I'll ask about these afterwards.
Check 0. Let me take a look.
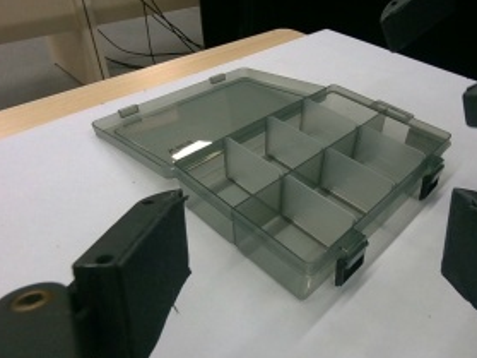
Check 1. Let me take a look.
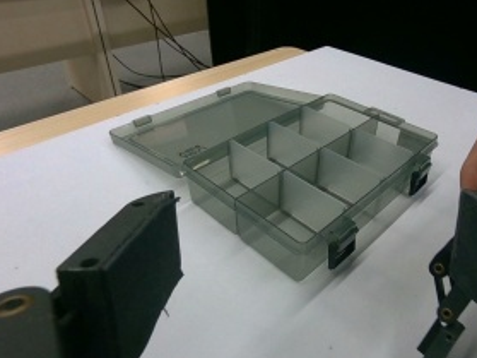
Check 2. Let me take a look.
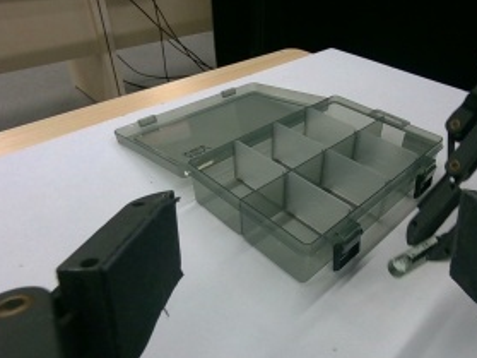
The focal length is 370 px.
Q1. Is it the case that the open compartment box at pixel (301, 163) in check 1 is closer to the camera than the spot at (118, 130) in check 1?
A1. yep

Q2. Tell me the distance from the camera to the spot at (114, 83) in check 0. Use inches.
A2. 20.1 inches

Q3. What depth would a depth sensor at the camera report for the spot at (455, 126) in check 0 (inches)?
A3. 15.2 inches

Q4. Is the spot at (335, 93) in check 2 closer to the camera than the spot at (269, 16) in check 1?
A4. yep

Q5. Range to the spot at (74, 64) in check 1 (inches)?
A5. 76.8 inches

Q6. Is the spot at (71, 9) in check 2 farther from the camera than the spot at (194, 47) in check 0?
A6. nope

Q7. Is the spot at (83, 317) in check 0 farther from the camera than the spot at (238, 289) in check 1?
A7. nope

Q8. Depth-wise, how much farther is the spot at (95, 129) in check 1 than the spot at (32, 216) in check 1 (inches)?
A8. 4.5 inches

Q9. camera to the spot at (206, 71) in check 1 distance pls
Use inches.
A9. 24.7 inches

